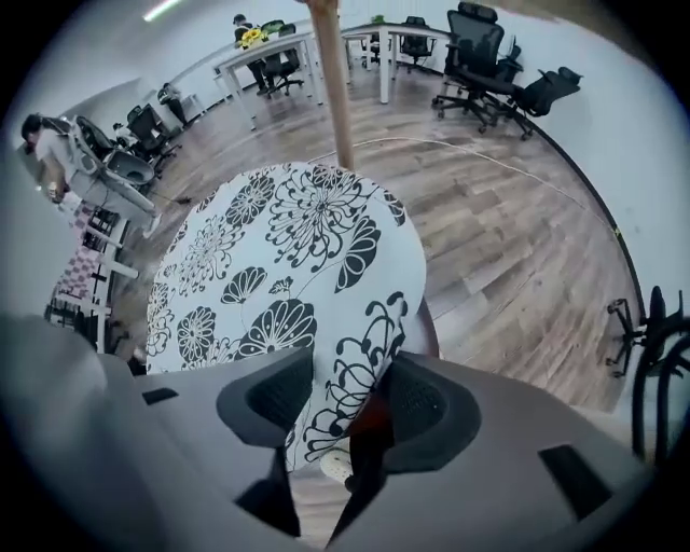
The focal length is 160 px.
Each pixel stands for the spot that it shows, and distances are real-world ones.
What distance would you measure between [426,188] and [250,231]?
833mm

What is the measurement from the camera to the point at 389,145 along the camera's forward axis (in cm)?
85.7

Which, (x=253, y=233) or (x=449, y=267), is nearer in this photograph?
(x=253, y=233)

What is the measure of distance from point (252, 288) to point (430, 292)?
58.2 centimetres

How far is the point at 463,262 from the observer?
58.6 cm

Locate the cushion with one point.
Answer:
(288, 243)

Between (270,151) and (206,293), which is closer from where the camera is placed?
(206,293)

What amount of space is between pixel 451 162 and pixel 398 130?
1.473 feet

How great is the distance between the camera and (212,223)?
215 mm

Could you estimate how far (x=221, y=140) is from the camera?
1.277m

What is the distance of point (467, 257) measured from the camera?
1.937 ft

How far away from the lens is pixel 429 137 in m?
0.855

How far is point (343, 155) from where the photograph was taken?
23.2 cm

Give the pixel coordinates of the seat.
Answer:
(431, 325)

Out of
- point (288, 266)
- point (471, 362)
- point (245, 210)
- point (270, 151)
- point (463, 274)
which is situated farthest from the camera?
point (270, 151)

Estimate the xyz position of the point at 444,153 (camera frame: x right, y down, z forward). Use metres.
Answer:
(0.605, -0.723, 0.790)

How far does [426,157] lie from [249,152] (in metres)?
1.308

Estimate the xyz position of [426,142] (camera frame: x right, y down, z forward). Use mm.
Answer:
(517, -831, 838)

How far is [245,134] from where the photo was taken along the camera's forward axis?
120.4 cm
